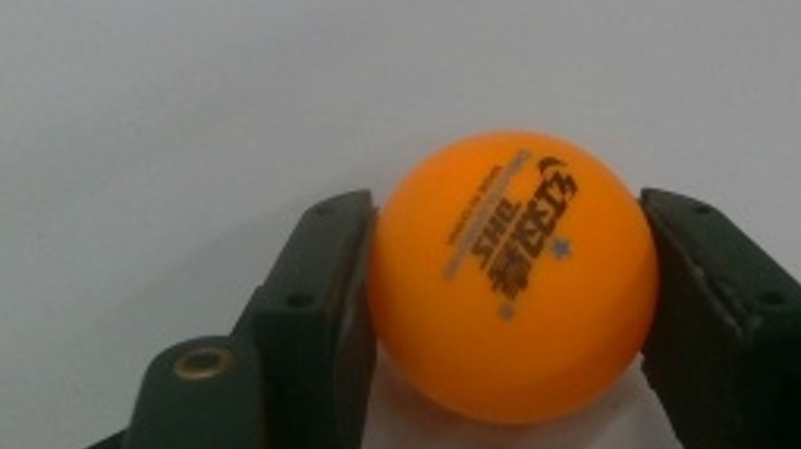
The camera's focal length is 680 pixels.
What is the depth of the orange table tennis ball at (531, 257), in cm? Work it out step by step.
True size ≈ 3.3 cm
Endpoints: (410, 379), (612, 177)
Apparent size = √((612 − 410)² + (379 − 177)²) = 286 px
Depth = focal length × true size ÷ apparent size = 680 × 3.3 ÷ 286 = 7.8 cm
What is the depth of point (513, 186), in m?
0.073
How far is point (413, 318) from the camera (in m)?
0.078
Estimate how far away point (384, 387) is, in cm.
10.9
